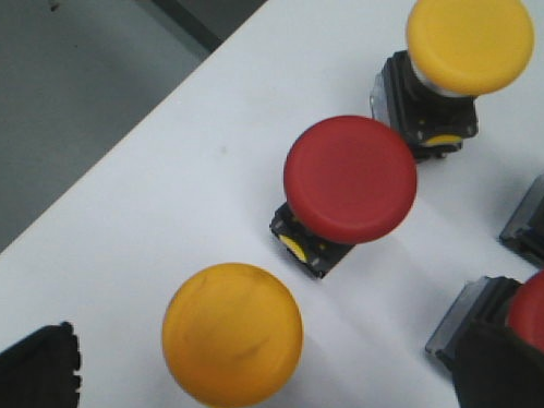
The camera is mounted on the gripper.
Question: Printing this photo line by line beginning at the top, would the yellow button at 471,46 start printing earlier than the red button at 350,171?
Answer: yes

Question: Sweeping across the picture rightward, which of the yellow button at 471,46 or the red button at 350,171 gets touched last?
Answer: the yellow button

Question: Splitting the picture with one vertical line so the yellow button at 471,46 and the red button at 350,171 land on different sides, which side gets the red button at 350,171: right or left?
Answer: left

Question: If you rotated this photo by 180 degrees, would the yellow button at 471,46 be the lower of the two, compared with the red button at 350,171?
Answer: yes

